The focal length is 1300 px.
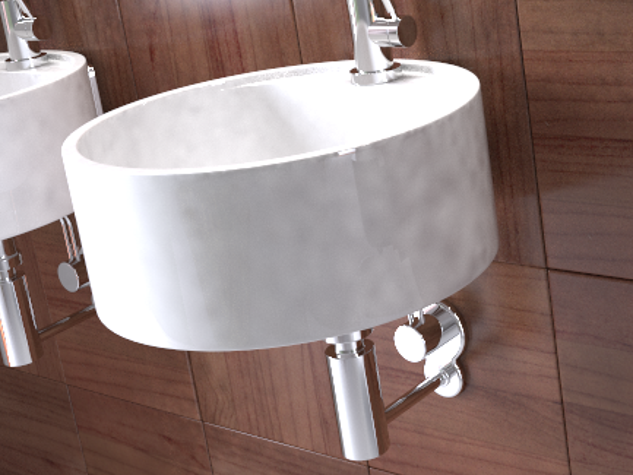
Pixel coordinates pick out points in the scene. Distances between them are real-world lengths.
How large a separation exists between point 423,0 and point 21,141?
1.74 ft

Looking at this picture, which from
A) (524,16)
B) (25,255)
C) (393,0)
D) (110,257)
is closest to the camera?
(110,257)

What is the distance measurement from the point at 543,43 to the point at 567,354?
352 mm

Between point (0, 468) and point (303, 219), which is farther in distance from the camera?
point (0, 468)

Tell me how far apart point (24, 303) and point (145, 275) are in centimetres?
71

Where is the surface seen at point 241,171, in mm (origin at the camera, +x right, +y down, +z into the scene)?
(-62, -56, 1104)

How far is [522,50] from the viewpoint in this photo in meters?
1.32

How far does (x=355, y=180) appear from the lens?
1118 millimetres

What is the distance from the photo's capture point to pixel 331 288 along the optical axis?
1.14m

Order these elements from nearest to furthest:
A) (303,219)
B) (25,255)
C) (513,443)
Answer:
(303,219) → (513,443) → (25,255)

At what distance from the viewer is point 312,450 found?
1783 mm

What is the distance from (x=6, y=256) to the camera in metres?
1.81

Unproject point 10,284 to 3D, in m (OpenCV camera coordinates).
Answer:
(-0.41, 0.06, 1.82)

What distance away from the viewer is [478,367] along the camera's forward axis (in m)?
1.52

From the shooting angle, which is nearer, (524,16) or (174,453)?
(524,16)

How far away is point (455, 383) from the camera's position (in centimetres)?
154

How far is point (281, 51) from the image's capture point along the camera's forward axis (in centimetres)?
156

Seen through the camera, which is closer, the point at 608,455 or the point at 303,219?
the point at 303,219

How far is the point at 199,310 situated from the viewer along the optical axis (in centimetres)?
116

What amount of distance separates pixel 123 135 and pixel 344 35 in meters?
0.28

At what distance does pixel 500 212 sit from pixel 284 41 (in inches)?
13.5

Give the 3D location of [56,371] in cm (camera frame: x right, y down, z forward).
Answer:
(-41, 21, 215)

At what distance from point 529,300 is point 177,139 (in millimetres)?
430
